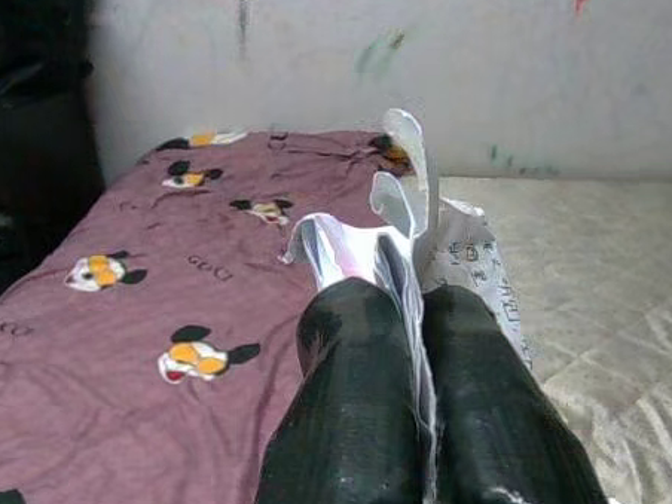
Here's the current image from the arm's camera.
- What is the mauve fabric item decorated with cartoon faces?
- A blanket or bedsheet.
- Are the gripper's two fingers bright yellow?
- No, they are black.
- what depth is the spot at [167, 238] at
Roughly is fine. Don't use digits.
- Forty-three inches.
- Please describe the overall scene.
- A gripper holds a crumpled white item with printed characters on it above a bed-like surface. Mauve fabric with a cartoon face pattern covers the left side, while a pale, quilted-looking surface lies on the right. A light wall with several coloured marks stands in the background.
- Work out how far the blanket at pixel [101, 363] is from the camera's viewpoint. Roughly is fine. Don't use digits.
- Thirty-one inches.
- Estimate how far from the lens the spot at [8, 467] is. Roughly is fine. Don't use digits.
- Twenty-five inches.
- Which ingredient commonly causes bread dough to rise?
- Yeast.
- depth from camera for the white wrapper at pixel [390, 235]
Roughly is fine. Don't use digits.
- Four inches.
